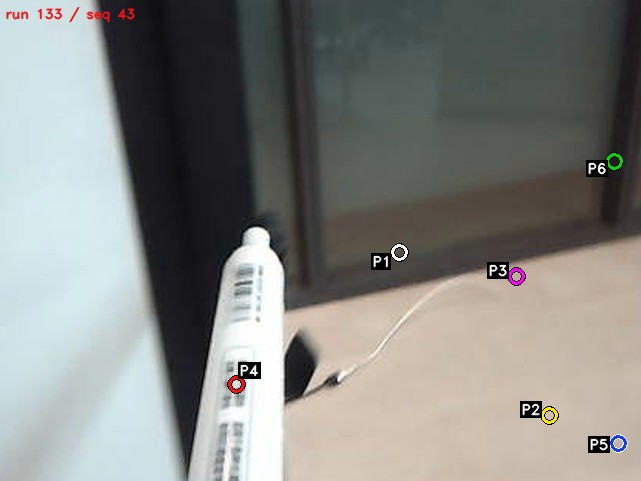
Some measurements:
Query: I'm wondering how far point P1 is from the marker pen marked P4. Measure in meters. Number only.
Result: 1.98
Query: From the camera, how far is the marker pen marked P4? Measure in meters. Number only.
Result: 0.12
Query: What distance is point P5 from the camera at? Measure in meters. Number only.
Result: 1.52
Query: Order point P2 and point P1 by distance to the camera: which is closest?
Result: point P2
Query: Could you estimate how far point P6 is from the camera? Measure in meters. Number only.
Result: 2.18
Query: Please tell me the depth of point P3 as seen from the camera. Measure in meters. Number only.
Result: 2.21
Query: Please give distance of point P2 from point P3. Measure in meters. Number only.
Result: 0.67
